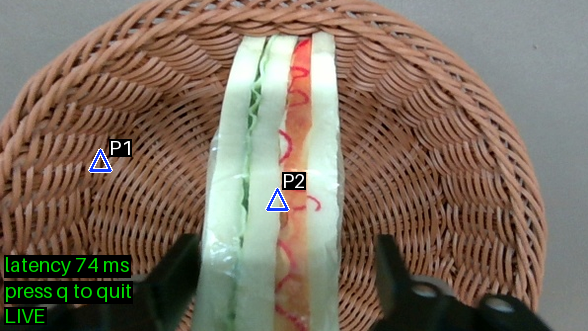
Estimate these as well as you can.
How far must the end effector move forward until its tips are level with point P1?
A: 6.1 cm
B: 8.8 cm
A
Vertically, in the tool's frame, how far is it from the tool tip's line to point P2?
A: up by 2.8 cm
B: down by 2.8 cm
A
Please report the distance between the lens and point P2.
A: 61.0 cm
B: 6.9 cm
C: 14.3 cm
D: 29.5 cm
C
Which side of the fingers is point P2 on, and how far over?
Left by 0.3 cm.
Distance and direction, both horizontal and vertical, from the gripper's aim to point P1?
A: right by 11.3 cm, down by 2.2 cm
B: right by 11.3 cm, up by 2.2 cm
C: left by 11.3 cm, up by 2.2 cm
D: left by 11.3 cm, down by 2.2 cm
C
